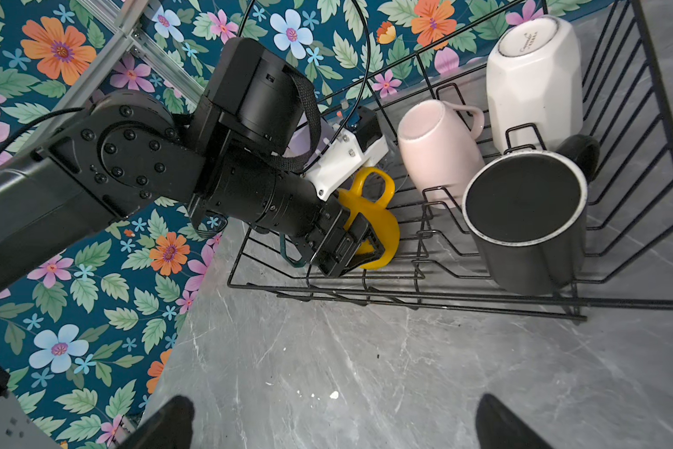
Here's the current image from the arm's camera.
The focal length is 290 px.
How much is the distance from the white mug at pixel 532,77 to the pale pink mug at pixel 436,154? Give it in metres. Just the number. 0.097
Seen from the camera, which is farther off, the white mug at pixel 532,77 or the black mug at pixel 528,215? white mug
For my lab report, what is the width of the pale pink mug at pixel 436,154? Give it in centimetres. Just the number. 8.8
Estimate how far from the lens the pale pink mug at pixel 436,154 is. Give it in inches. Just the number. 12.1
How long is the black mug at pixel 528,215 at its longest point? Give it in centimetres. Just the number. 11.9
